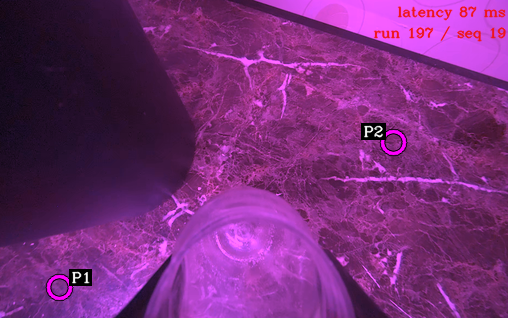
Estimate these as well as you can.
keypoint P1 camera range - 0.21 m.
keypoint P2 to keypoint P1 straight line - 0.46 m.
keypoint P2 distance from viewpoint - 0.27 m.
